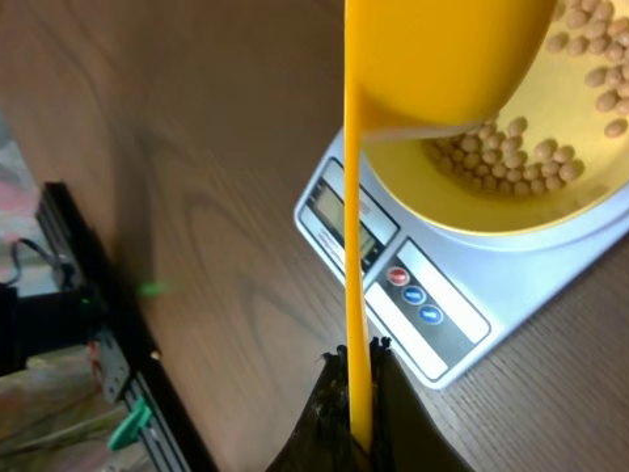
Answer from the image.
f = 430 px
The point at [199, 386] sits 41.5 centimeters from the camera.
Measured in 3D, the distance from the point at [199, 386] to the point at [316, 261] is 19.6 centimeters.
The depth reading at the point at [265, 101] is 33.8 centimeters.
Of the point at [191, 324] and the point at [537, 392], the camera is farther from the point at [191, 324].
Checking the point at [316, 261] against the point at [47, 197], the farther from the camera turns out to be the point at [47, 197].
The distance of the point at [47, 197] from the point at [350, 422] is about 63.0 centimeters.
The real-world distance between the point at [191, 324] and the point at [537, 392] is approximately 30.9 centimeters.
